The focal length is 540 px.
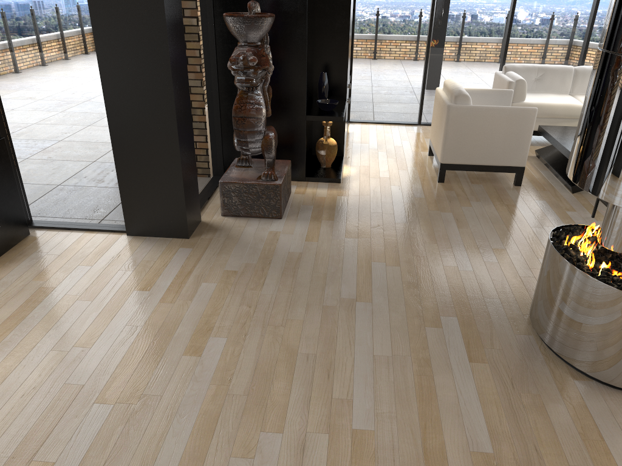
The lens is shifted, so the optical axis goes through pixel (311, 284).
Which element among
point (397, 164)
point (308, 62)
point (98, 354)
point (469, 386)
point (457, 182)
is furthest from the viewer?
point (397, 164)

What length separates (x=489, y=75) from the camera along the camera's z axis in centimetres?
709

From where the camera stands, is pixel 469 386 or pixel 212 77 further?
pixel 212 77

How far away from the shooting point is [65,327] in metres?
3.03

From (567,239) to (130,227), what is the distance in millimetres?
3001

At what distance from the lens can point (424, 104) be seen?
733cm

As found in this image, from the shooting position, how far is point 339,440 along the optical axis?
2326mm

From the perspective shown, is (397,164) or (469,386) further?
(397,164)

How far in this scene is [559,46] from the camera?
685 cm

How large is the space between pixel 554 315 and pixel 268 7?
11.4 feet

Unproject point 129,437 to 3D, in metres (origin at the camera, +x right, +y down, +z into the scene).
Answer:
(-0.78, 0.66, 2.32)

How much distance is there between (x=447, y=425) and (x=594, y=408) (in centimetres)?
73

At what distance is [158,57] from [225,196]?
1222 millimetres

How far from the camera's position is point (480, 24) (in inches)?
268

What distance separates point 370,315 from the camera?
3.19m

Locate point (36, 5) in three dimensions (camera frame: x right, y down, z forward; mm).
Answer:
(-1774, -1800, 3461)

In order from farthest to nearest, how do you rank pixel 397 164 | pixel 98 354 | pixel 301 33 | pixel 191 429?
pixel 397 164 → pixel 301 33 → pixel 98 354 → pixel 191 429

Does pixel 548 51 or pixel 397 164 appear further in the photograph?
pixel 548 51

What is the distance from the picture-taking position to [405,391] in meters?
2.61

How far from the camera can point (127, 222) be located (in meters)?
4.06

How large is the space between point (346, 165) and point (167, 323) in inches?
130

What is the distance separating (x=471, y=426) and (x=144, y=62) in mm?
2953

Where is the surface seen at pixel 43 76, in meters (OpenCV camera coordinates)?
(-1.84, -1.43, 3.68)
